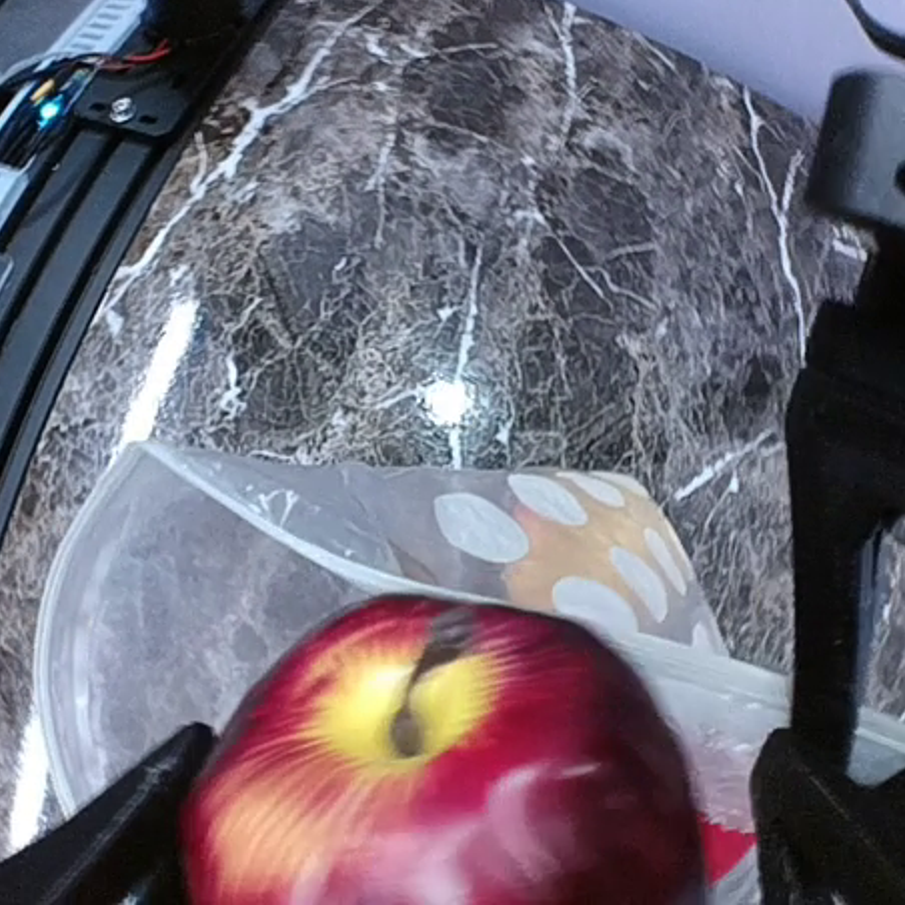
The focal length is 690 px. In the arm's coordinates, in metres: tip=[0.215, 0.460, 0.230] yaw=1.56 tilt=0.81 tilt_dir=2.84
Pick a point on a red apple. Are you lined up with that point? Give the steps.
Red apple: at (445, 765)
Where the gripper would land if lowered straight down: (488, 773)
Error right in the picture ≈ -0.012 m
Error up in the picture ≈ 0.006 m
Picture right, in the arm's axes = (cos(yaw), sin(yaw)) = (cos(1.56), sin(1.56)) = (0.011, 1.000)
Picture up, in the arm's axes = (-sin(yaw), cos(yaw)) = (-1.000, 0.011)
Move = error right × picture right + error up × picture up = -0.012 × (0.011, 1.000) + 0.006 × (-1.000, 0.011) = (-0.006, -0.012) m
New position = tip + move = (0.215, 0.460) + (-0.006, -0.012) = (0.209, 0.448) m
Length of the move = √((-0.006)² + (-0.012)²) = 0.013 m
Lined up (within 0.02 m)? 0.013 < 0.02, so yes
